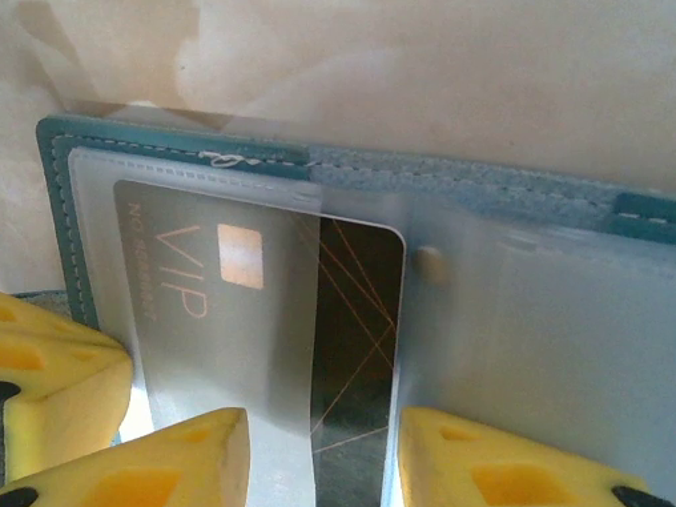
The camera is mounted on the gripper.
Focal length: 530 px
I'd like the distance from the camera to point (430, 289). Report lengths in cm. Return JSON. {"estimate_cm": 8.0}
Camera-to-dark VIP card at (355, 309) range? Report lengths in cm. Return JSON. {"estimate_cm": 8.4}
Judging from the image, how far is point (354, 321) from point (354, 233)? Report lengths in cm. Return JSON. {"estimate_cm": 1.5}
